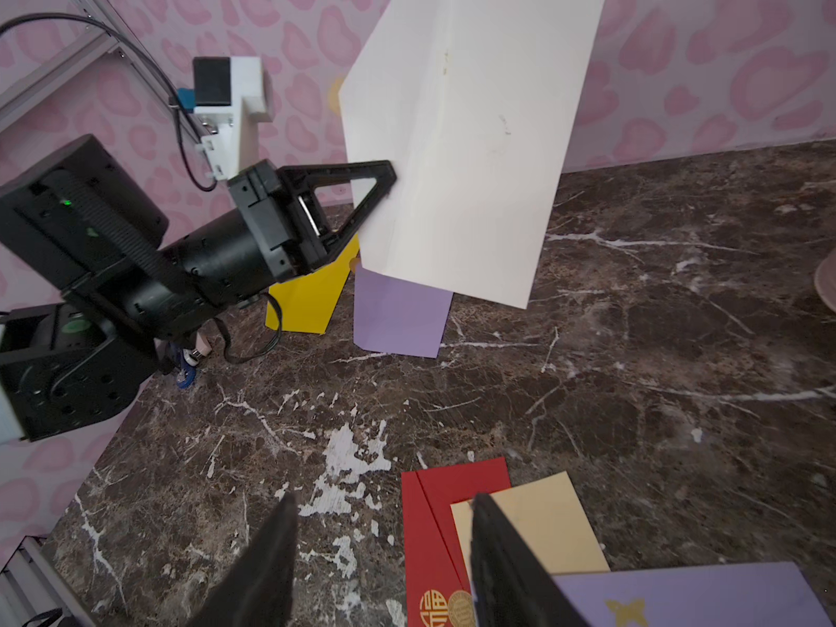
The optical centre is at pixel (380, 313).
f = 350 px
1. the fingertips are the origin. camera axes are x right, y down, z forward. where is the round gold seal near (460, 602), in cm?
6.7, 17.9, 20.5
